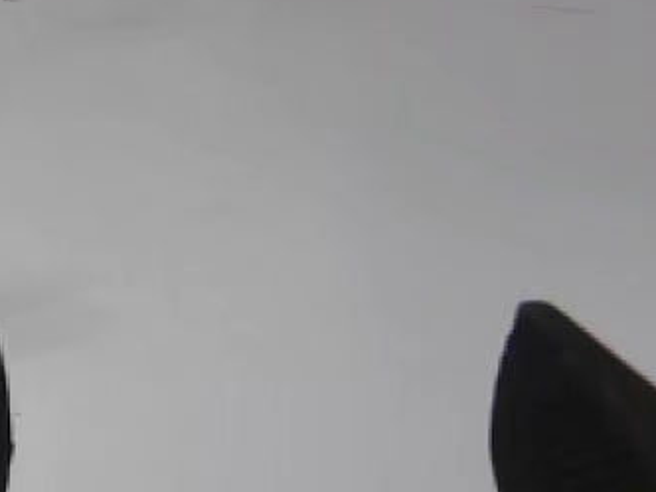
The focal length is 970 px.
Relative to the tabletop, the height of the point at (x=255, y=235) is 0.0 cm.
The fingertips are 19.8 cm off the tabletop.
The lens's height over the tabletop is 31.3 cm.
